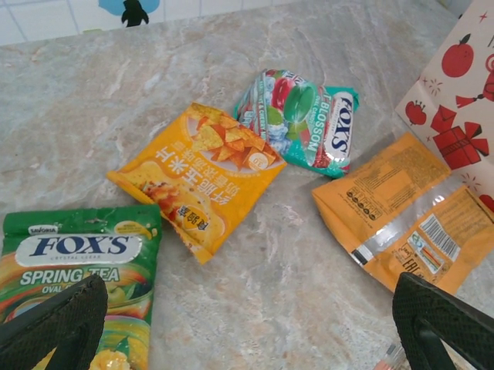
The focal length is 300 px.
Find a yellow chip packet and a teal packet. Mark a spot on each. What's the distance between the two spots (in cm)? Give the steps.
Yellow chip packet: at (206, 169), depth: about 31.4 cm
Teal packet: at (304, 119), depth: about 34.6 cm
Offset in the image plane: about 12.3 cm
Depth offset = 34.6 - 31.4 = 3.2 cm
Distance = sqrt(offset in the image plane^2 + depth offset^2) = sqrt(12.3^2 + 3.2^2) = 12.7 cm
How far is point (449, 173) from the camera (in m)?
0.334
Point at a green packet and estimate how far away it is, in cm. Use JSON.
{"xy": [54, 248], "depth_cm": 25.0}
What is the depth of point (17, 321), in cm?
6.5
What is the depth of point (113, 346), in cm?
21.6
